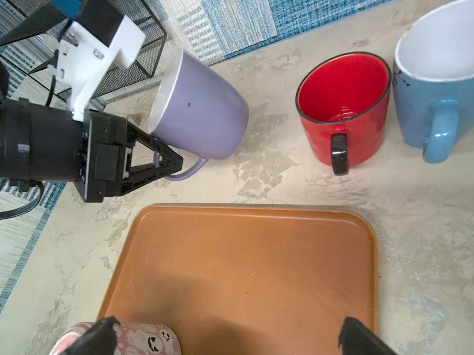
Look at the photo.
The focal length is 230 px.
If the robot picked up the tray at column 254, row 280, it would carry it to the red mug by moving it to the right in the frame.
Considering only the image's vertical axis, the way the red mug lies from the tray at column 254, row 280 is up.
